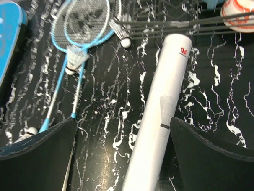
[request] What is the current distance between the fingertips and the tube near (157, 124)?
[a] 19.2 cm
[b] 10.2 cm
[c] 35.9 cm
[reply] [a]
